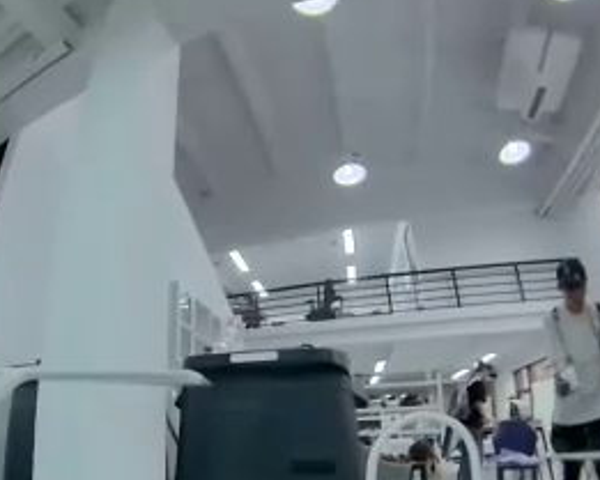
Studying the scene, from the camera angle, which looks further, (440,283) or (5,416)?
(440,283)

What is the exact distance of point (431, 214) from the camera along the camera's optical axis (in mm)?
6292

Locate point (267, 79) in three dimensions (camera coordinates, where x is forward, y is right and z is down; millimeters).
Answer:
(4901, -350, -2201)

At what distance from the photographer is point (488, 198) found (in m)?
6.29

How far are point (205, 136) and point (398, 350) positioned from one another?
4.74 meters

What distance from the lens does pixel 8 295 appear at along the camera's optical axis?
1.07m

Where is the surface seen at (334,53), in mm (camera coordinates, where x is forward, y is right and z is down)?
(4682, 518, -2397)

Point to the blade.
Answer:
(86, 380)

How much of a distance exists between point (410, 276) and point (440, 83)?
9.997 ft

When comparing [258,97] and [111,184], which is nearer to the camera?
[111,184]

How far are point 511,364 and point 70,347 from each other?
7121 millimetres

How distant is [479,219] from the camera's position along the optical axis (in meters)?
6.30

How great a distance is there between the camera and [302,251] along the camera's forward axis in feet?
21.86

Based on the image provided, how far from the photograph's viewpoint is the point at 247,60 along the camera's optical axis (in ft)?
15.27

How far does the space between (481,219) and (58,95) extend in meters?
6.44

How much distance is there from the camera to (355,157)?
6.01m

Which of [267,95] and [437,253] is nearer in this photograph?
[267,95]

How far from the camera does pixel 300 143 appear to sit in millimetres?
5775
